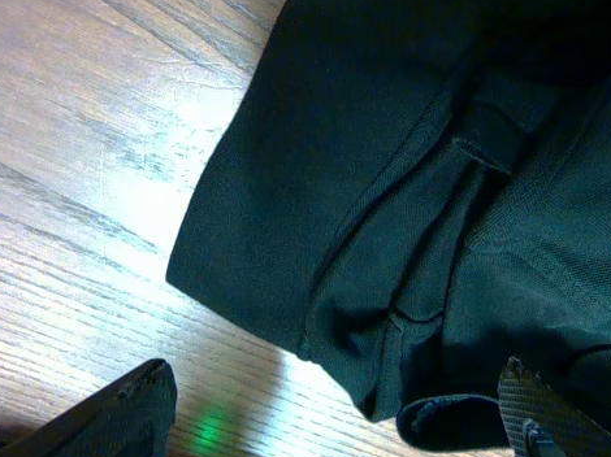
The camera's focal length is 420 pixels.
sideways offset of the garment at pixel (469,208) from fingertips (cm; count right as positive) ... 4.7
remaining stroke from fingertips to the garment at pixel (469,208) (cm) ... 6.7
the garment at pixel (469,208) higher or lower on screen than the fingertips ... higher
